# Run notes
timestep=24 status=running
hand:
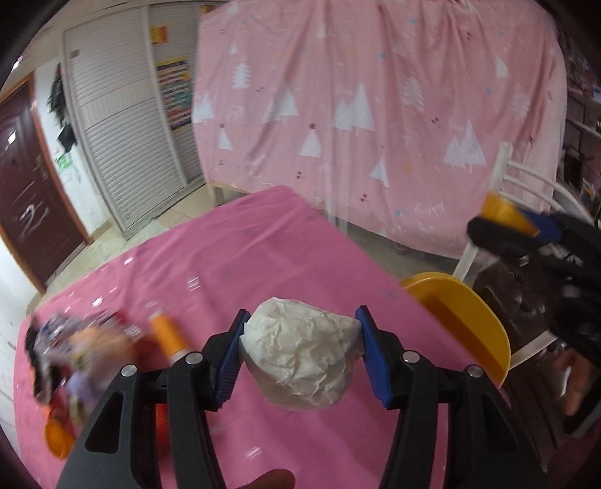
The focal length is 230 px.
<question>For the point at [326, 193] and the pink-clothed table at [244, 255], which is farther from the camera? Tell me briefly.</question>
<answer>That would be the point at [326, 193].</answer>
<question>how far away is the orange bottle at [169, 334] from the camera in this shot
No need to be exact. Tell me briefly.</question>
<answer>The orange bottle at [169, 334] sits about 16 cm away.</answer>
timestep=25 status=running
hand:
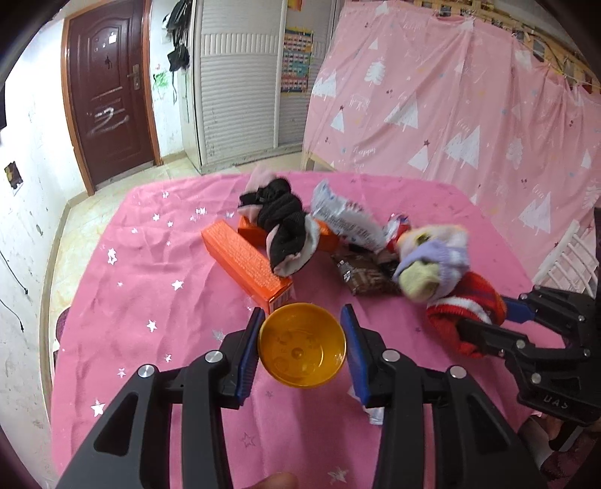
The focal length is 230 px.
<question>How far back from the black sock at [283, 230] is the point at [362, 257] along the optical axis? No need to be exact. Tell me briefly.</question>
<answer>Something like 3 cm.</answer>
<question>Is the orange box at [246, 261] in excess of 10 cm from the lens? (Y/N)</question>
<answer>Y</answer>
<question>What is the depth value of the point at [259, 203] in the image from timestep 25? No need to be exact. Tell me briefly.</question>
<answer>The camera is 17 cm from the point at [259, 203] in the image from timestep 25.</answer>
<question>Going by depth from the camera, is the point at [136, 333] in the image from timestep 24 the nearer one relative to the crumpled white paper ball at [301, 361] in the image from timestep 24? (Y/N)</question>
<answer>N</answer>
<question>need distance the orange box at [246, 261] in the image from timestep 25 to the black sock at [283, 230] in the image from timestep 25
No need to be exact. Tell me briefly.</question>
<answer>Looks like 4 cm.</answer>
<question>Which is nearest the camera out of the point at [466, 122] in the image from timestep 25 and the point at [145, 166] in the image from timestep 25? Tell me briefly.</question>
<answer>The point at [466, 122] in the image from timestep 25 sits closer.</answer>
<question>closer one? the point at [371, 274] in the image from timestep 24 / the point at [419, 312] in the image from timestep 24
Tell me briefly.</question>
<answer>Going with the point at [419, 312] in the image from timestep 24.</answer>
